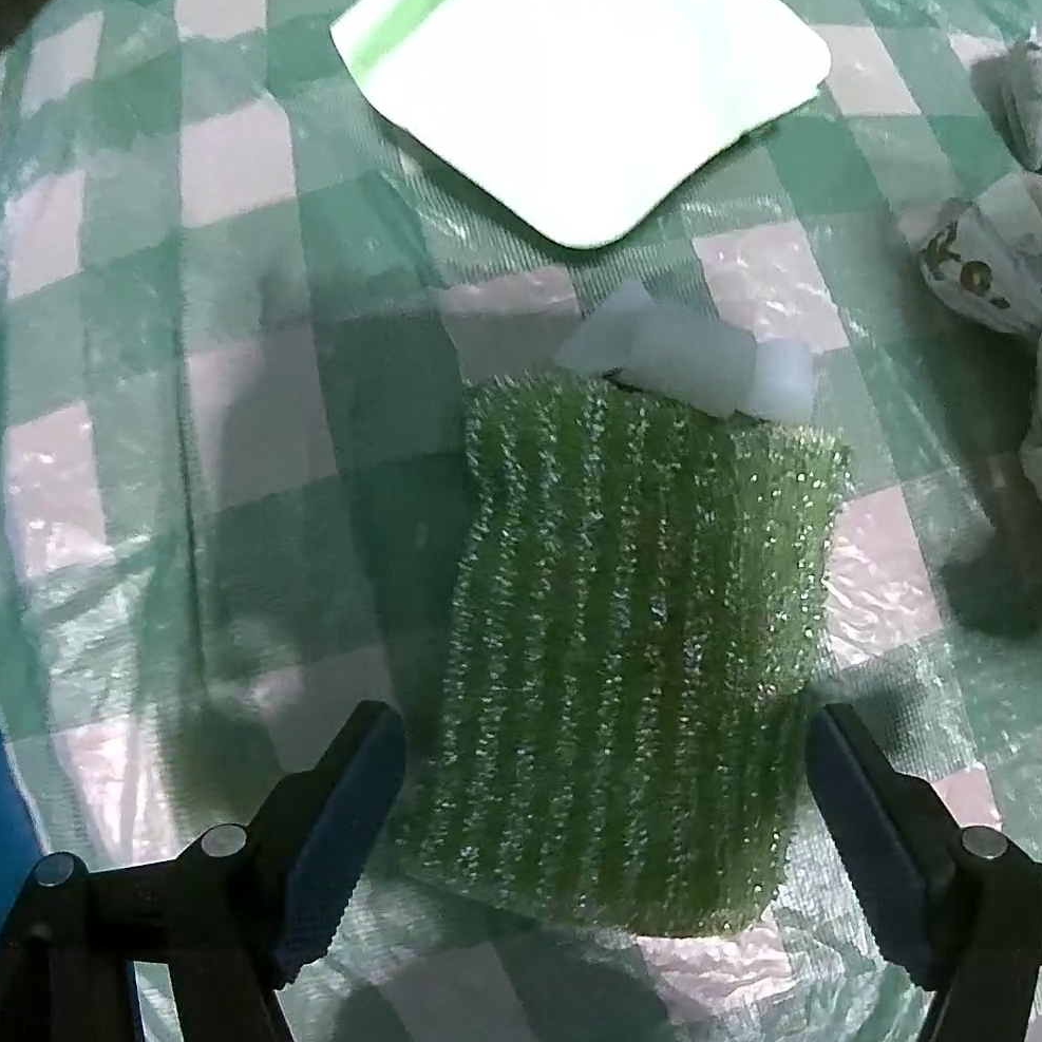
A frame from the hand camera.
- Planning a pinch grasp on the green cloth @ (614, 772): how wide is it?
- Maybe 0.062 metres.
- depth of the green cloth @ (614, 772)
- Close to 0.102 metres.
